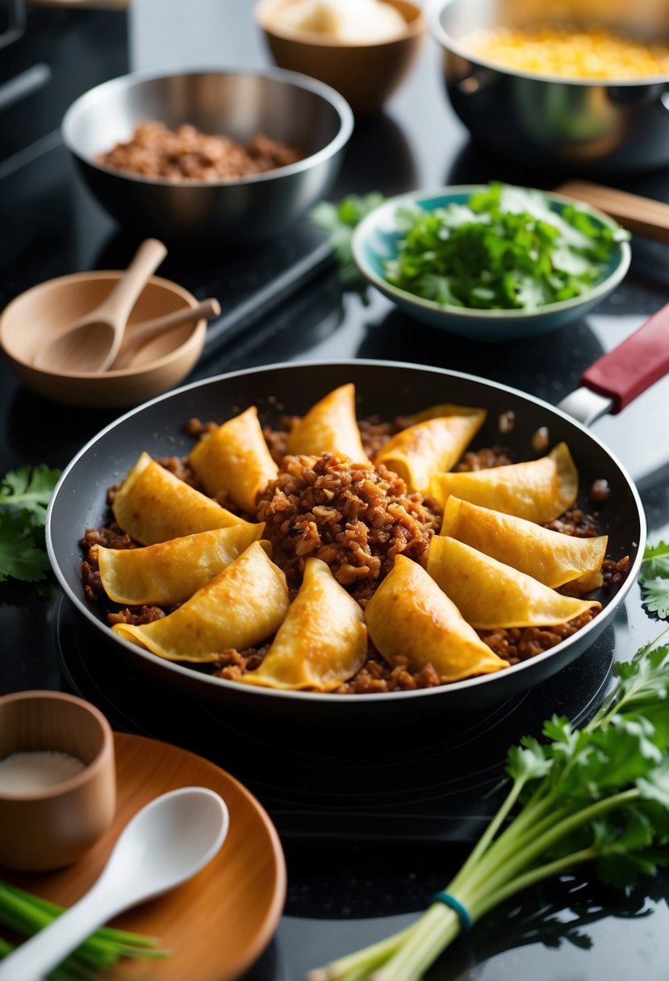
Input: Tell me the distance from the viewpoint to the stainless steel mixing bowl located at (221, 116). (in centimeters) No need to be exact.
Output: The camera is 118cm from the stainless steel mixing bowl located at (221, 116).
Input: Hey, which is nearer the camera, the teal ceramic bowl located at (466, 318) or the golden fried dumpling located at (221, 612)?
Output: It looks like the golden fried dumpling is nearer.
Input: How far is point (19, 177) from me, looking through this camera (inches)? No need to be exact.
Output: The depth is 47in.
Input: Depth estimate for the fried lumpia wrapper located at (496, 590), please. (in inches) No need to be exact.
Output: Roughly 31in from the viewpoint.
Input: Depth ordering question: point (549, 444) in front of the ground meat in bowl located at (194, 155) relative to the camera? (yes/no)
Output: yes
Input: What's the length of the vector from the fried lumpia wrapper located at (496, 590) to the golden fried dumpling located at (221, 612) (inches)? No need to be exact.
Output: Straight line: 5in.
